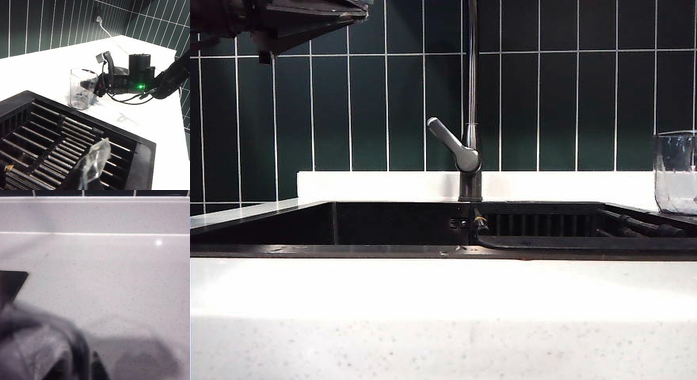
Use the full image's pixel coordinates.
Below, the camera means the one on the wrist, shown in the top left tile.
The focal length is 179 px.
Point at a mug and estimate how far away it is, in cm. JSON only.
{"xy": [81, 88], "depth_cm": 48.5}
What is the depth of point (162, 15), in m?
1.74
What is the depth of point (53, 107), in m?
0.50
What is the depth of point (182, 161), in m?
0.43
